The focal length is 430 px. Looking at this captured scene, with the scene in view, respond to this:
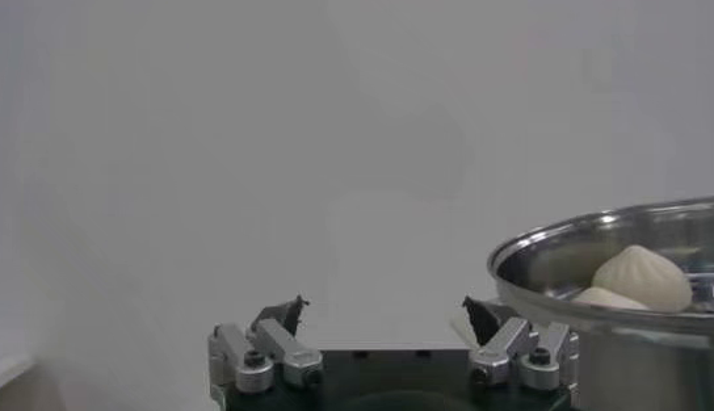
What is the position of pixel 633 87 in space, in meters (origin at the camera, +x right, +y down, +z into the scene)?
(0.433, -0.185, 0.667)

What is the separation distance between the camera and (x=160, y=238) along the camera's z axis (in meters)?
0.632

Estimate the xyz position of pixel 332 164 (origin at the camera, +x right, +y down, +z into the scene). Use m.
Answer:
(-0.036, -0.060, 0.641)

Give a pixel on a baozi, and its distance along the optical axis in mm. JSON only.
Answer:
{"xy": [642, 279], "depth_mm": 356}

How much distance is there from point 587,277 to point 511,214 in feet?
0.879

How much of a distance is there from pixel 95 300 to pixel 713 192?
38.79 inches

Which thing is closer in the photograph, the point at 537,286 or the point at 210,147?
the point at 537,286

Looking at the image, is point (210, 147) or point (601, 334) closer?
point (601, 334)

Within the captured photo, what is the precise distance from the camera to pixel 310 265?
656 millimetres

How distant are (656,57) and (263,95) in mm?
609

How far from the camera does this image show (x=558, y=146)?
0.668m

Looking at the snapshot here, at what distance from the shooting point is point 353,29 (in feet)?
2.041

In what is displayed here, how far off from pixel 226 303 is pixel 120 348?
17.3cm

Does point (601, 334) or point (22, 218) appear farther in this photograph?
point (22, 218)

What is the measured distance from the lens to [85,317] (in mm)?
637

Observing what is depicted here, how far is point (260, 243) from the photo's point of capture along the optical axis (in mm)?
645

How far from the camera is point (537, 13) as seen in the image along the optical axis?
25.23 inches

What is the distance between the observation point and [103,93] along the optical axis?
1.977ft
